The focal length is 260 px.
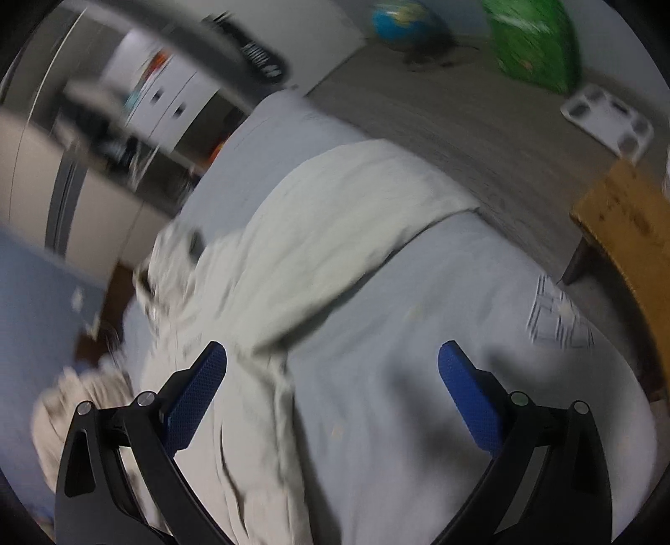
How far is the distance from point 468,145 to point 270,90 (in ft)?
5.04

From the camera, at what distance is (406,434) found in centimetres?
15.0

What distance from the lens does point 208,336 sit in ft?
1.10

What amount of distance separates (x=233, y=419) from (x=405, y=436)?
17.4 centimetres

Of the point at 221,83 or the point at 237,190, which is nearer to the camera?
the point at 237,190

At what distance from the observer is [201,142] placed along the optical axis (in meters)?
1.59

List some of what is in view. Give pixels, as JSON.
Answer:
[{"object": "white scale", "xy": [606, 117]}]

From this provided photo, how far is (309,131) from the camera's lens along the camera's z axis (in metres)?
0.45

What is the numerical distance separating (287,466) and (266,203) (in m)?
0.31

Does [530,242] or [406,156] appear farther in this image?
[530,242]

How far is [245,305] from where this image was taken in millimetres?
280

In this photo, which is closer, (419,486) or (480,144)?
(419,486)

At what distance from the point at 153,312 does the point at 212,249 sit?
259 millimetres

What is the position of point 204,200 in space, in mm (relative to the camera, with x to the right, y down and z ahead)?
(-418, -239, 739)

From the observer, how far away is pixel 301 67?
4.781 ft

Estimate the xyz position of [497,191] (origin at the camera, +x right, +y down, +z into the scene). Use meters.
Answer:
(0.427, -0.215, 0.555)

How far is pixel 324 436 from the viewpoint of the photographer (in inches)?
7.57

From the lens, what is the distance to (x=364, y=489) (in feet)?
0.48
